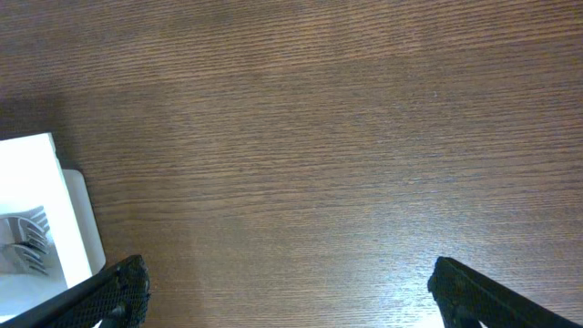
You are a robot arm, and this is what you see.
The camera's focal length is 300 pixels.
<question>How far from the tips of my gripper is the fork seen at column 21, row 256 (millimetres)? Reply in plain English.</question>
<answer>Straight-line range from the fingertips to the fork seen at column 21, row 256: 256 millimeters.</answer>
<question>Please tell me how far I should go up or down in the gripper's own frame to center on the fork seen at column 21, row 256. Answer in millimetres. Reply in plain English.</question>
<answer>The gripper's vertical error to the fork seen at column 21, row 256, expressed in its own frame, is 93 millimeters down.</answer>
